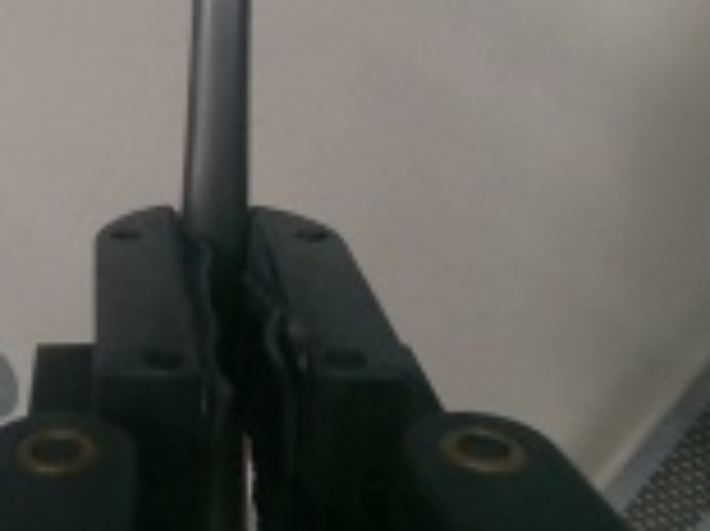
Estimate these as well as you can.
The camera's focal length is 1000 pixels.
the point at (148, 432) depth from viewpoint:
7cm
sensor-to-point at (355, 212) distance:
22cm
depth of the point at (639, 295):
22cm
d(the point at (148, 432), the point at (11, 222)):
16cm
